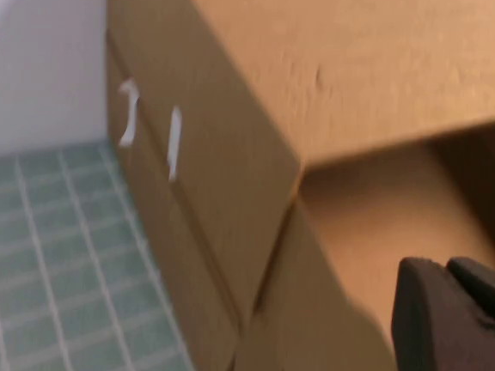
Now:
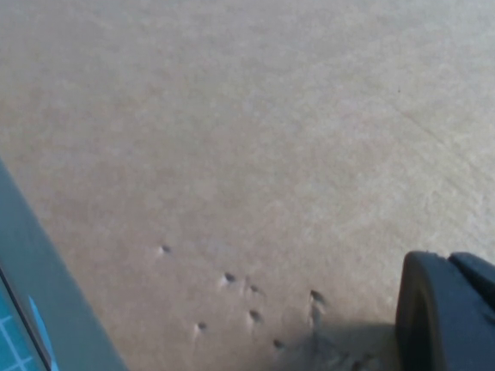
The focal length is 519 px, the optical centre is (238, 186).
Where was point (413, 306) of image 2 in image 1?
on the gripper
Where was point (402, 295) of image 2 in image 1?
on the gripper
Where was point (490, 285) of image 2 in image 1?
on the gripper
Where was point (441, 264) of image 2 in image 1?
on the gripper
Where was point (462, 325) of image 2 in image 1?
on the gripper
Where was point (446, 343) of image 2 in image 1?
on the gripper
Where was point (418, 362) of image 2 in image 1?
on the gripper
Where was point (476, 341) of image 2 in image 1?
on the gripper
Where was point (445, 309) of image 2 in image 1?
on the gripper
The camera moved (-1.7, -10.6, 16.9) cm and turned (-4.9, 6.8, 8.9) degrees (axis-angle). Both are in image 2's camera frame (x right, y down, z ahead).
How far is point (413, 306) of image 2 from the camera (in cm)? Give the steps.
Match in image 1: it moves with the camera, so can't triangulate
Depth ≈ 10.4 cm
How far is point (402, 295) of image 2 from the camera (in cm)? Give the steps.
Match in image 1: it moves with the camera, so can't triangulate
Depth ≈ 11.4 cm
